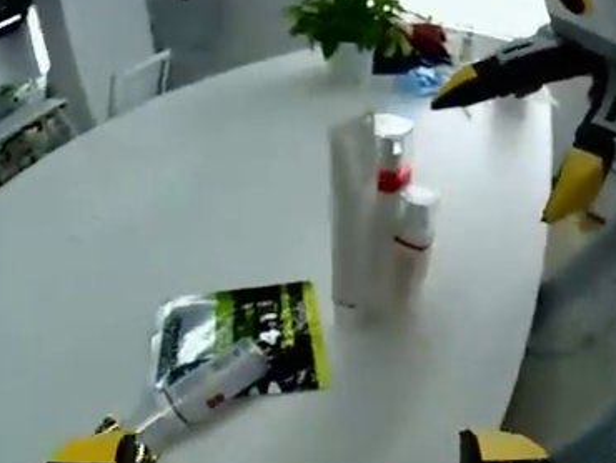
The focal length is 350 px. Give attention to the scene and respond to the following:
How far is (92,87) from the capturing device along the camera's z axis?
212.0cm

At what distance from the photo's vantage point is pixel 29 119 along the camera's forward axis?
168.9 centimetres

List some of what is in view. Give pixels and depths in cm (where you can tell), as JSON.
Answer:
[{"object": "slim white bottle", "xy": [210, 383], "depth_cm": 23.6}, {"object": "small white bottle", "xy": [415, 230], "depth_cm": 26.1}, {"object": "red band", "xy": [390, 179]}, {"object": "white table", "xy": [119, 210], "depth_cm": 50.3}, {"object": "tall white tube", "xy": [353, 210], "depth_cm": 22.8}, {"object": "potted plant", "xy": [350, 15], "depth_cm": 86.3}]

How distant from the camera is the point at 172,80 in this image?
10.057 feet

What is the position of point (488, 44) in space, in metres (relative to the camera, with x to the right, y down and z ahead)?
(1.066, -1.148, 1.683)

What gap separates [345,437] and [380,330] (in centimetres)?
10.4

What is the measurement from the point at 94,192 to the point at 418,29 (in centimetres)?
133.1

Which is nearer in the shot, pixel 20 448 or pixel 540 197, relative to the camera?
pixel 20 448

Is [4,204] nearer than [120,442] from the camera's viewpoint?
No

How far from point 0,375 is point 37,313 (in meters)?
0.096

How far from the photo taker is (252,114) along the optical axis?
0.796 m

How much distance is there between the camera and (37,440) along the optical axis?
0.689 ft

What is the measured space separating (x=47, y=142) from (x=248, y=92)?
3.416m

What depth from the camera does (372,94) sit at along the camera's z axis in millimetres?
876

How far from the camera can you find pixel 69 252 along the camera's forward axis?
43.0 centimetres

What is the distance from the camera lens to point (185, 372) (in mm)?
274

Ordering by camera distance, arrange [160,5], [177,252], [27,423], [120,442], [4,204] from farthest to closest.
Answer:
[160,5]
[4,204]
[177,252]
[27,423]
[120,442]

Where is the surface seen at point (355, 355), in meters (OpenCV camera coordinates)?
(0.041, 0.104, 0.284)
